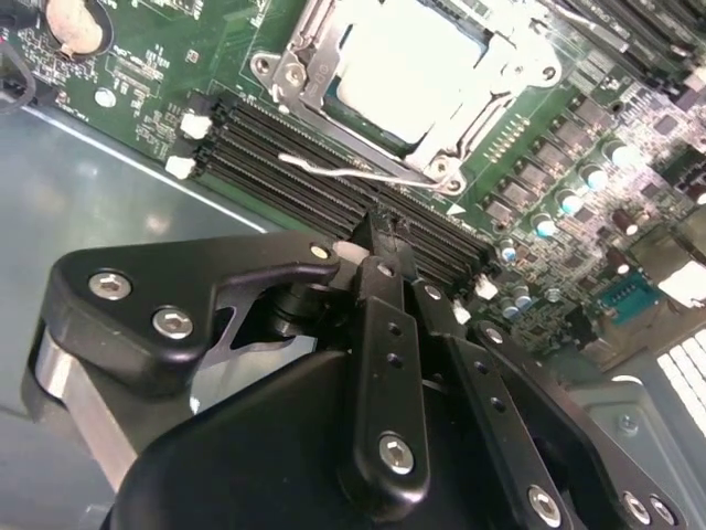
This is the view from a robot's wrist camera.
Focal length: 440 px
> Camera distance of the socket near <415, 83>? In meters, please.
about 0.16 meters
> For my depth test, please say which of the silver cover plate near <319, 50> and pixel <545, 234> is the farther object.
pixel <545, 234>
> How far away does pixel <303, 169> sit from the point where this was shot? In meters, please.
about 0.19 meters
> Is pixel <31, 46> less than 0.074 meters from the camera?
no
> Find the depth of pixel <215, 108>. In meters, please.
about 0.17 meters
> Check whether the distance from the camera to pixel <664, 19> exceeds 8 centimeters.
yes
